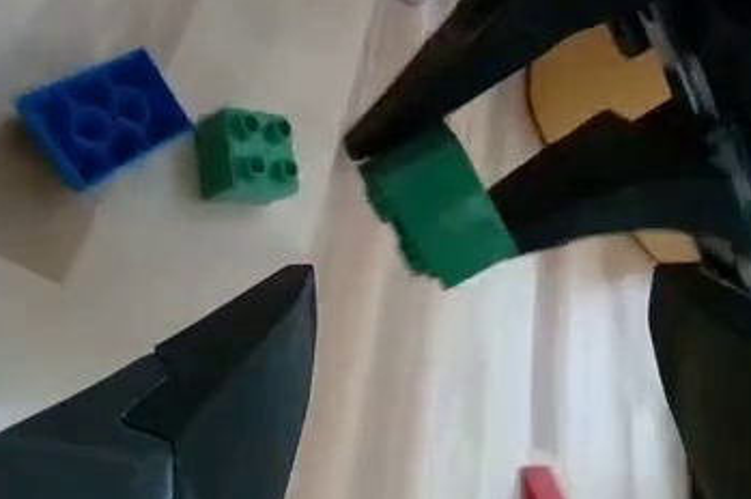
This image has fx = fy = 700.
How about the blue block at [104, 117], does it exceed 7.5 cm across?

No

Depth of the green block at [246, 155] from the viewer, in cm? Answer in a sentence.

The distance between the lens and the green block at [246, 155] is 25.6 cm.

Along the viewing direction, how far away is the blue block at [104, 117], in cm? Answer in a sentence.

The range from the camera to the blue block at [104, 117] is 21.4 cm.

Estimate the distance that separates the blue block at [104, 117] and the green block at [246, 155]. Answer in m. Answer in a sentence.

The distance separating the blue block at [104, 117] and the green block at [246, 155] is roughly 0.055 m.

